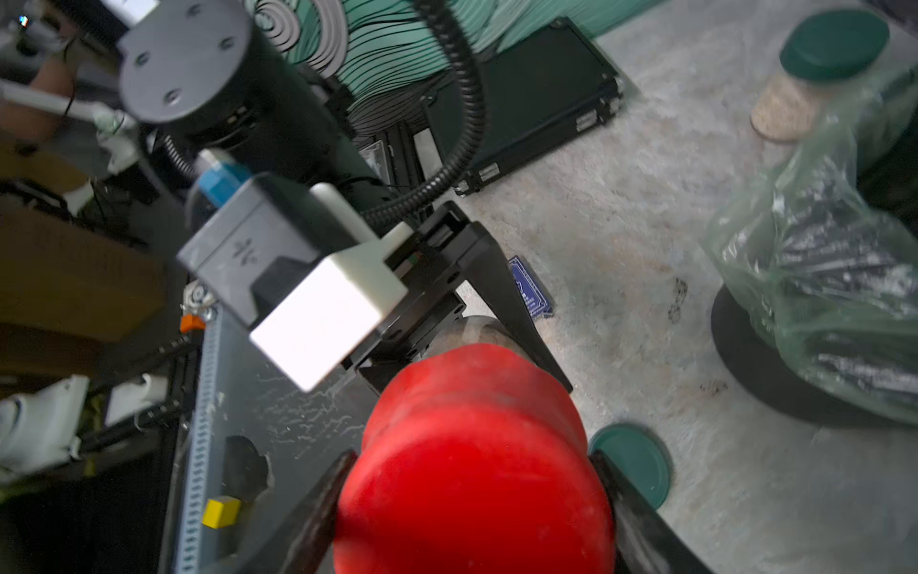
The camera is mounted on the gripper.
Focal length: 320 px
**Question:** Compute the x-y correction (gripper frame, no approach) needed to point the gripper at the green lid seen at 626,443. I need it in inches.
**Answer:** 6.9 in right, 8.6 in down

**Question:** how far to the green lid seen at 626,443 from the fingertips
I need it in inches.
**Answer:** 13.2 in

